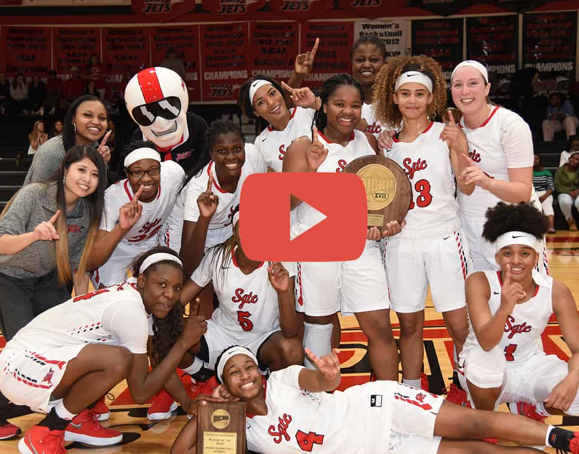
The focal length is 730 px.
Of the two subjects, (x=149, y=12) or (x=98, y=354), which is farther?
(x=149, y=12)

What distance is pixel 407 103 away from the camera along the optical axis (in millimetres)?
4118

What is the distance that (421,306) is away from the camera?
4145 mm

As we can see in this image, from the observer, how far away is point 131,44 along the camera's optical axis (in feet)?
52.9

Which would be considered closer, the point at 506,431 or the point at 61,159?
the point at 506,431

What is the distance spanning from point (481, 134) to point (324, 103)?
3.07 feet

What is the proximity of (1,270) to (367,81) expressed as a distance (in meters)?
2.61

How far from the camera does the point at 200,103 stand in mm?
16176

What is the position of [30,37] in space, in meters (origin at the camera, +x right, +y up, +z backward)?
(-5.78, 4.24, -16.28)

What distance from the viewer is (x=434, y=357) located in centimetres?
525

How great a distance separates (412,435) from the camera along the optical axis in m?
3.51

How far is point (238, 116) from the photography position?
50.8 feet

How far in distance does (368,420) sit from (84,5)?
14936 mm

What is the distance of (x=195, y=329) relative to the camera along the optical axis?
377 centimetres

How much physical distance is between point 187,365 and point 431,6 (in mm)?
12785

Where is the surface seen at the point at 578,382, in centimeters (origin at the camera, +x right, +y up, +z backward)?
(145, -78, -363)

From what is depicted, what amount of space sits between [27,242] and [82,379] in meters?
0.77

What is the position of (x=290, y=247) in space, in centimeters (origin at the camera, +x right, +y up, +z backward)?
(1, -12, -425)

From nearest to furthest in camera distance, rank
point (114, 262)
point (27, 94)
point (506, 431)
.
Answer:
point (506, 431), point (114, 262), point (27, 94)

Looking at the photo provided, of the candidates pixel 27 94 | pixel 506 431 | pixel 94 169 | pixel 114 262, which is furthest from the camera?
pixel 27 94

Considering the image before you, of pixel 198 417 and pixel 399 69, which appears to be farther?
pixel 399 69

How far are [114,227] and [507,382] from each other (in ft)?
7.92

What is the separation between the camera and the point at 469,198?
14.1 feet
